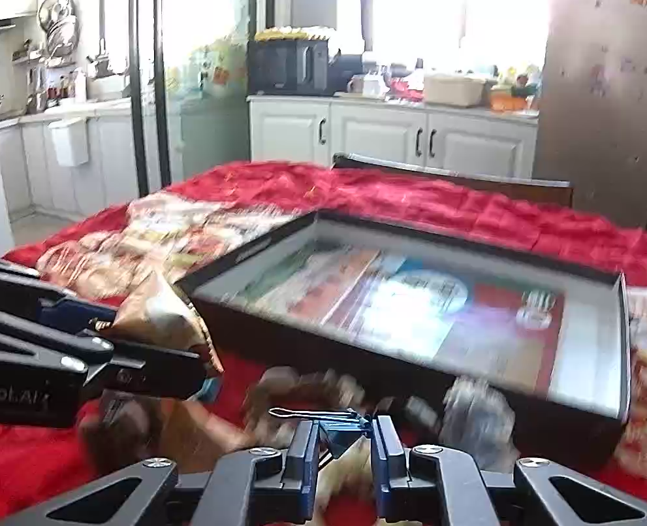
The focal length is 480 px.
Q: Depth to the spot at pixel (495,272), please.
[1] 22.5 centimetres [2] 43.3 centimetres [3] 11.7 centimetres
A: 2
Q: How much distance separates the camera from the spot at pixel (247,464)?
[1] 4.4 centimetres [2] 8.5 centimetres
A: 2
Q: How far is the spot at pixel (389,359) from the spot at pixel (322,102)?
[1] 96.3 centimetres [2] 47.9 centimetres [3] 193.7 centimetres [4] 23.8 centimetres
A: 3
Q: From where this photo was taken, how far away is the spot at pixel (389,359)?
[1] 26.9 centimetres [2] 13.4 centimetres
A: 1
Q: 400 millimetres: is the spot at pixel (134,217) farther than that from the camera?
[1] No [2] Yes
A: 2
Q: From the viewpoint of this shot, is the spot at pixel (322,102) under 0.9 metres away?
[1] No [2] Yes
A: 1
